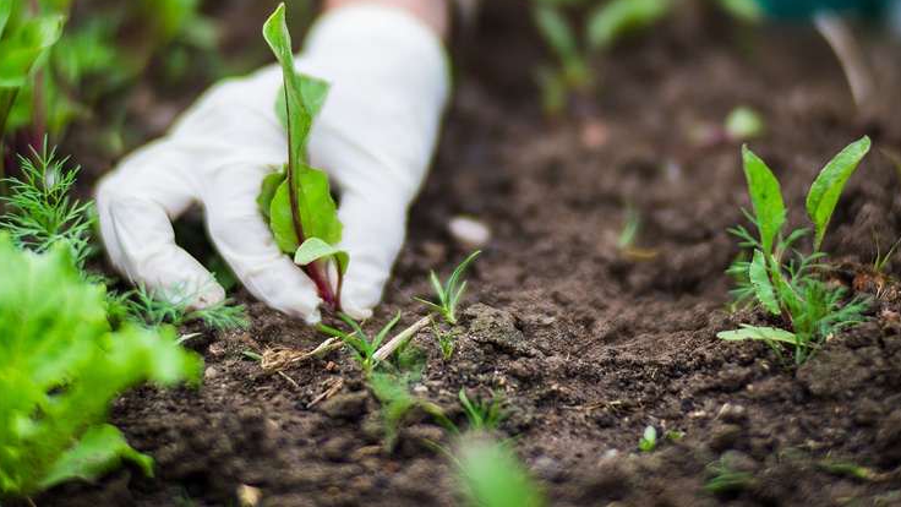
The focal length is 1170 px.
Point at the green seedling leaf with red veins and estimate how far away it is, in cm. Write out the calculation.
Location: (301, 181)
Endpoints: (279, 5), (333, 311)
Size in the image = sqrt((333 - 279)^2 + (311 - 5)^2) = 311 px
Real size: about 11.2 cm
Distance = focal length * real size / size in the image = 1170 * 11.2 / 311 = 42.1 cm
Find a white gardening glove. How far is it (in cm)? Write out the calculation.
Location: (255, 147)
Endpoints: (123, 272), (448, 66)
Size in the image = sqrt((448 - 123)^2 + (272 - 66)^2) = 385 px
Real size: about 15.4 cm
Distance = focal length * real size / size in the image = 1170 * 15.4 / 385 = 46.8 cm
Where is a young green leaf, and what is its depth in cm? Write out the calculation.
Location: (833, 186)
Endpoints: (814, 250), (861, 137)
Size in the image = sqrt((861 - 814)^2 + (250 - 137)^2) = 122 px
Real size: about 4.4 cm
Distance = focal length * real size / size in the image = 1170 * 4.4 / 122 = 42.2 cm
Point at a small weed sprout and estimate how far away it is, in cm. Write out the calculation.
Location: (790, 265)
Endpoints: (795, 360), (839, 152)
Size in the image = sqrt((839 - 795)^2 + (360 - 152)^2) = 213 px
Real size: about 7.7 cm
Distance = focal length * real size / size in the image = 1170 * 7.7 / 213 = 42.3 cm
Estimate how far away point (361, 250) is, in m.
0.450
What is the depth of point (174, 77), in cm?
60.5
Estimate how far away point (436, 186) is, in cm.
55.3
